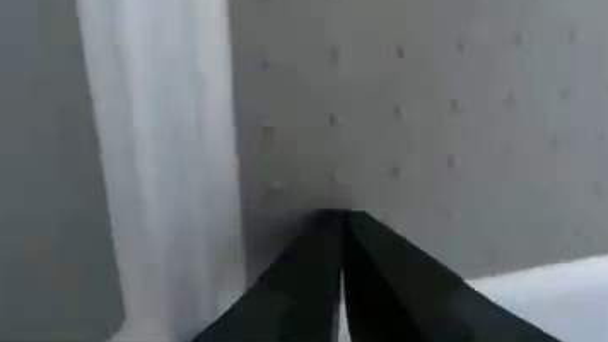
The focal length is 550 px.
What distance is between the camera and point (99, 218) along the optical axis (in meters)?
0.099

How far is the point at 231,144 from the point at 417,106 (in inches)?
1.35

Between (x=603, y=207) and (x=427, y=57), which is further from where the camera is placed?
(x=603, y=207)

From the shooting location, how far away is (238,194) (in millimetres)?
101

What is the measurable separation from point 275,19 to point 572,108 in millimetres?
60

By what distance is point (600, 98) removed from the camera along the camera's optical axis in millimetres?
107

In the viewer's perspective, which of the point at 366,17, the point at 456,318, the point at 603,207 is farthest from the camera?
the point at 603,207

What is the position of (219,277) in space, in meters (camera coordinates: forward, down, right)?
(0.109, 0.021, -0.017)

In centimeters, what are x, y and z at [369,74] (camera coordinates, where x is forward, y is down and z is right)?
(9.7, -1.7, 1.1)

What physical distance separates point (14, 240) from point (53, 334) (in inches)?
0.86

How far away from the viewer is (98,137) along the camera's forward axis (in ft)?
0.302

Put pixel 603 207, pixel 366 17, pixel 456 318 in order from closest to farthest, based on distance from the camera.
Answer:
pixel 456 318 → pixel 366 17 → pixel 603 207

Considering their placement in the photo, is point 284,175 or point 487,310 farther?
point 284,175

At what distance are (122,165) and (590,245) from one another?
9.8 centimetres

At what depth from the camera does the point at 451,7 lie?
3.72 inches

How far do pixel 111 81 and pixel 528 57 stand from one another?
2.89 inches

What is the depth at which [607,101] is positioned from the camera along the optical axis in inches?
4.24

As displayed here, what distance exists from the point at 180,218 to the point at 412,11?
5.5 cm

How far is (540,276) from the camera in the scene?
0.124 m

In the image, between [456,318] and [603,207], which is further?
[603,207]

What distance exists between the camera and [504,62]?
0.101 metres

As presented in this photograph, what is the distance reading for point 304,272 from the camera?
0.076m

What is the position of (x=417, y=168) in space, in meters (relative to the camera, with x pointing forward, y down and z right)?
(0.106, -0.001, 0.021)
